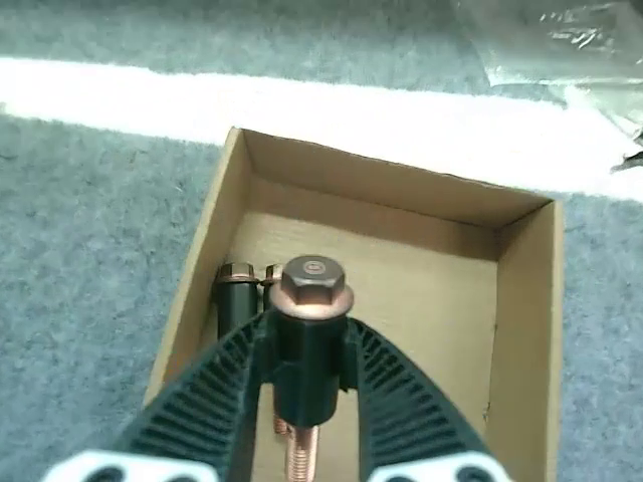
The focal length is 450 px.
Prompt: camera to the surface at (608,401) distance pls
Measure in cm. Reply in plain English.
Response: The camera is 23.1 centimetres from the surface at (608,401).

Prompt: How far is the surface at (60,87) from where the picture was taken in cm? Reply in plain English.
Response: Somewhere near 24.5 centimetres.

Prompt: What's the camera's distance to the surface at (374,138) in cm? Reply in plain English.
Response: It's 25.9 centimetres away.

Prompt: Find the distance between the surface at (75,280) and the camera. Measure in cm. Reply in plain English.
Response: That's 21.7 centimetres.

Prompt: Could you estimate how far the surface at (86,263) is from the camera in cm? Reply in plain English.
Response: The surface at (86,263) sits about 22.0 centimetres away.

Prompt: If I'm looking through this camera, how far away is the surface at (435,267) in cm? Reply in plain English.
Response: 23.9 centimetres from the camera.

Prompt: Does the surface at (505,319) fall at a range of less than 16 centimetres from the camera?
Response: No.

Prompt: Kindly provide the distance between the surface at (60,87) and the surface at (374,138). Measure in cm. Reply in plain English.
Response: Around 17.2 centimetres.

